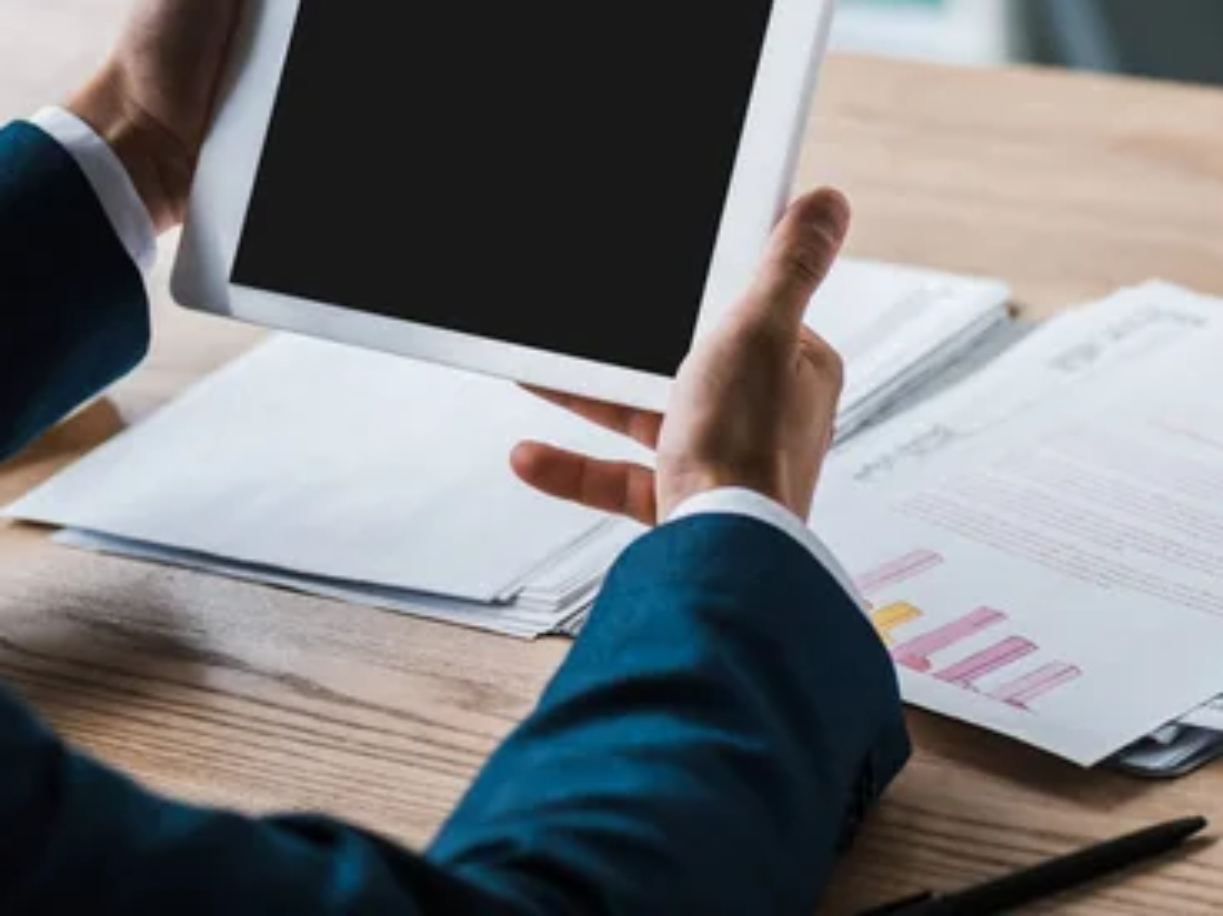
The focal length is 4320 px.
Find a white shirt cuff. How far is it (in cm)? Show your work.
Location: (771, 517)
Opposite edges: (701, 494), (861, 601)
Span in the image = √((861 - 701)² + (601 - 494)²) = 192 px
Physical span ≈ 6.2 cm
Distance = focal length · physical span / span in the image = 4320 · 6.2 / 192 = 139.5 cm
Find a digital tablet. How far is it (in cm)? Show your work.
Location: (508, 118)
Opposite edges: (201, 164), (821, 58)
Span in the image = √((821 - 201)² + (164 - 58)²) = 629 px
Physical span ≈ 22.5 cm
Distance = focal length · physical span / span in the image = 4320 · 22.5 / 629 = 154.5 cm
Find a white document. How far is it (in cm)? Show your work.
Location: (424, 461)
Opposite edges: (4, 511), (1004, 311)
Span in the image = √((1004 - 4)² + (511 - 311)²) = 1020 px
Physical span ≈ 37.7 cm
Distance = focal length · physical span / span in the image = 4320 · 37.7 / 1020 = 159.7 cm
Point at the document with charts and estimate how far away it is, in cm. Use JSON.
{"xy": [1181, 524], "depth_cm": 150.4}
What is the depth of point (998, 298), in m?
1.680
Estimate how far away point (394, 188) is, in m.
1.559
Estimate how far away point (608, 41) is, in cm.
152.9
